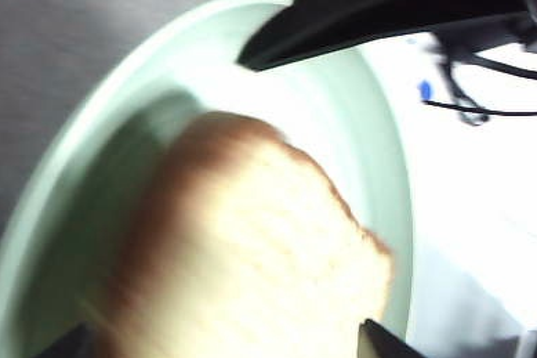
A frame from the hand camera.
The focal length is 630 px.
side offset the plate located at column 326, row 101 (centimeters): right: 3.3
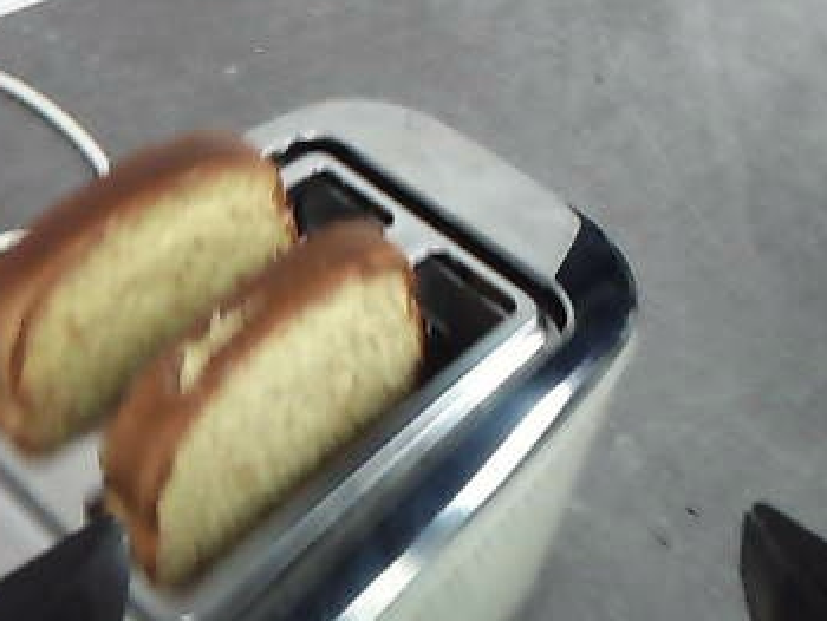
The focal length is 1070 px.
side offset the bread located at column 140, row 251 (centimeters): left: 8.2
